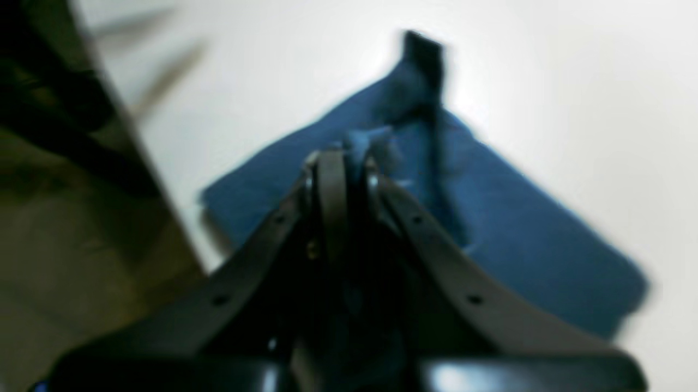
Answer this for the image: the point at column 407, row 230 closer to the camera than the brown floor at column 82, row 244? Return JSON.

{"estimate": true}

